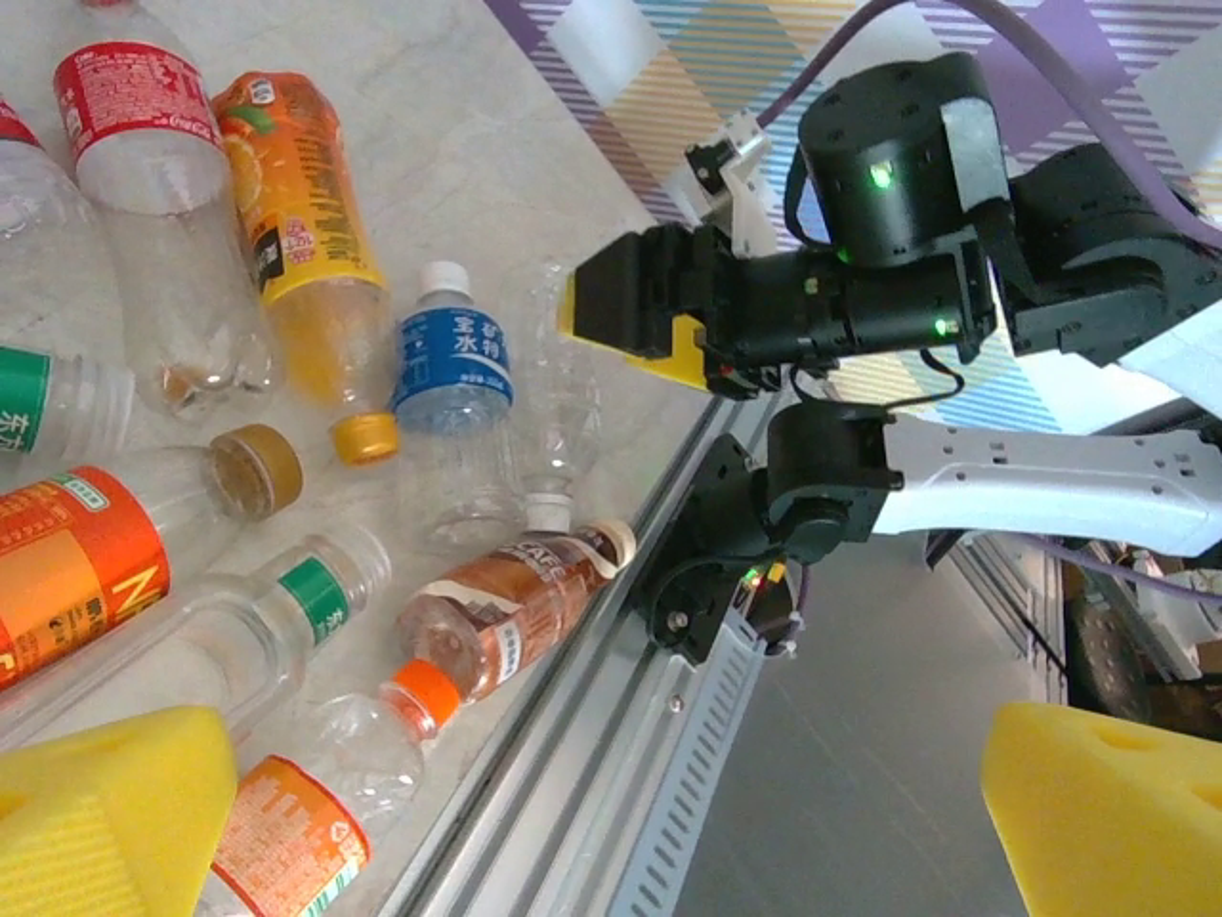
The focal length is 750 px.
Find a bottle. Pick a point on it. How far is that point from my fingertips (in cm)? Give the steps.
Where the fingertips would meet: pixel (606, 744), depth ≈ 9.3 cm
Bottle: pixel (325, 295), depth ≈ 35.4 cm
Ahead = object depth - fingertip depth = 35.4 - 9.3 = 26.1 cm
Right of the fingertips ≈ -13.1 cm
Down from the fingertips ≈ -11.4 cm
Total distance = sqrt(ahead^2 + right^2 + down^2) = sqrt(26.1^2 + (-13.1)^2 + (-11.4)^2) = 31.3 cm
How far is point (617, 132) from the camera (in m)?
0.742
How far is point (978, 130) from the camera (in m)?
0.269
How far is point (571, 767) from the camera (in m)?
0.406
